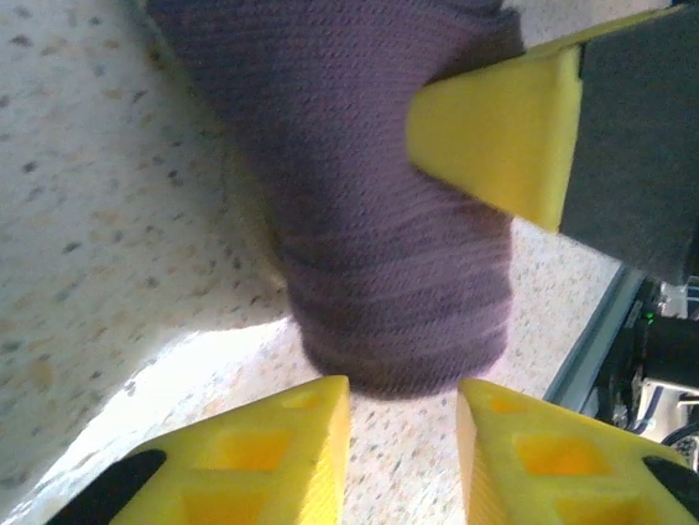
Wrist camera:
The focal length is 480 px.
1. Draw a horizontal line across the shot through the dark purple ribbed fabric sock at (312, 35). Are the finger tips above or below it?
In the shot, the finger tips are below the dark purple ribbed fabric sock at (312, 35).
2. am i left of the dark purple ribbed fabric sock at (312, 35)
No
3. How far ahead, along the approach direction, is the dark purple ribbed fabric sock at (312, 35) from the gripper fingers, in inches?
Looking down the gripper's axis, the fingertips are behind the dark purple ribbed fabric sock at (312, 35) by 0.9 inches.
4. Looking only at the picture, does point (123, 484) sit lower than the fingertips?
Yes.
